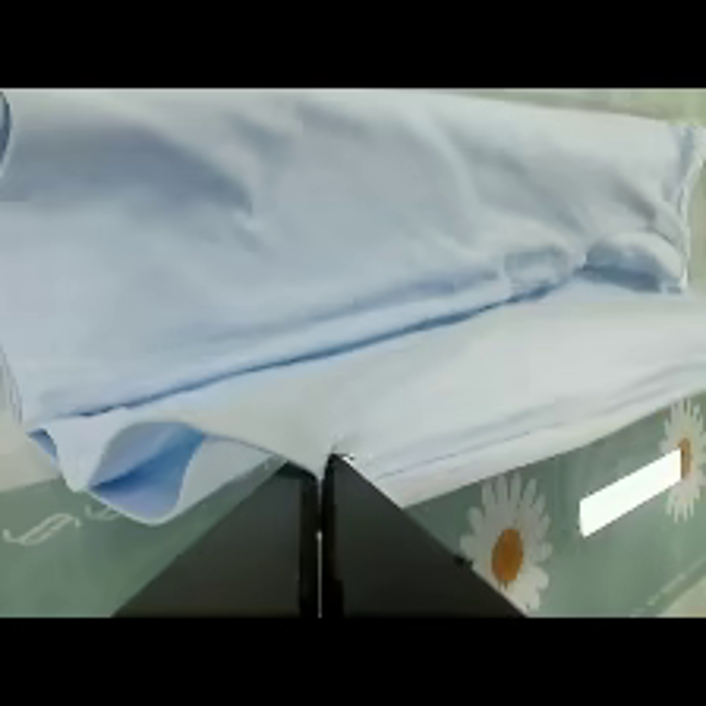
45 centimeters: is the spot at (168, 534) farther than that from the camera? Yes or no?
Answer: no
Determine whether the spot at (77, 549) is positioned farther from the camera than the spot at (597, 515). Yes or no?
Answer: no
Is the spot at (669, 527) farther from the camera than the spot at (534, 584)? Yes or no?
Answer: yes
Along the viewing direction, how far away is the spot at (96, 597)?
Answer: 32.9 centimeters
How far are the spot at (590, 531) and the spot at (669, 527) from each other?
Answer: 15.7 centimeters
what depth is the spot at (590, 531) at
Answer: 62.9 centimeters
If I drew a straight line from the spot at (597, 515) to the spot at (96, 597), how long would it be?
Answer: 45.0 centimeters
